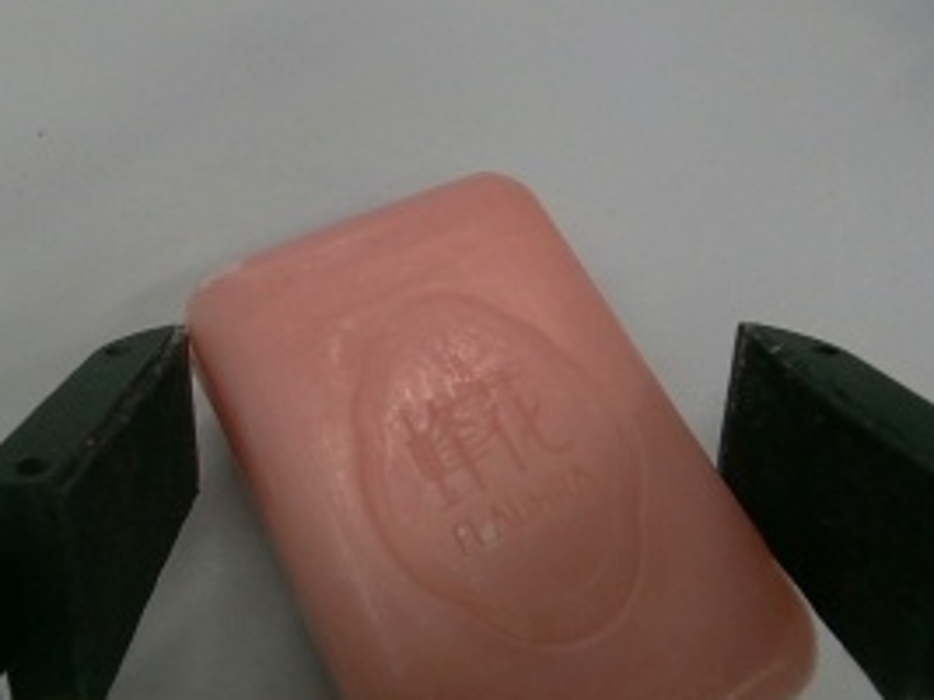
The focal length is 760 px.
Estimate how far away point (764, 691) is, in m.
0.08
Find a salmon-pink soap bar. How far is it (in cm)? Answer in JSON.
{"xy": [550, 603], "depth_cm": 8.2}
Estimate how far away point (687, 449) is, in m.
0.09
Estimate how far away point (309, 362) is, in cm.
9.1
